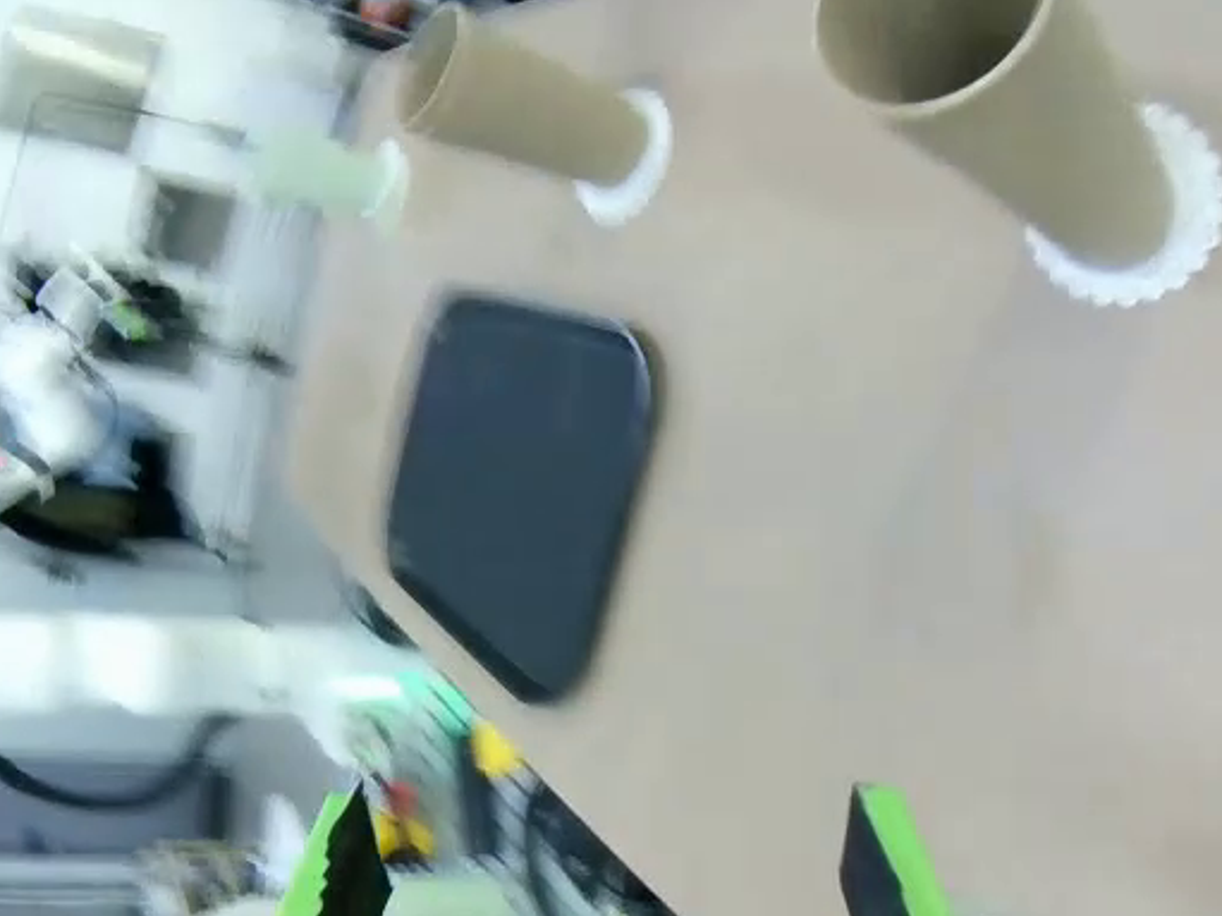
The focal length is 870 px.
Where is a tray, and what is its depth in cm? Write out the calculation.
Location: (517, 489)
Endpoints: (476, 659), (558, 312)
Size in the image = sqrt((558 - 476)^2 + (659 - 312)^2) = 357 px
Real size ≈ 26.4 cm
Depth = focal length * real size / size in the image = 870 * 26.4 / 357 = 64.3 cm
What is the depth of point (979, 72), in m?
0.27
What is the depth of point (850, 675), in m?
0.40
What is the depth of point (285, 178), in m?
0.82
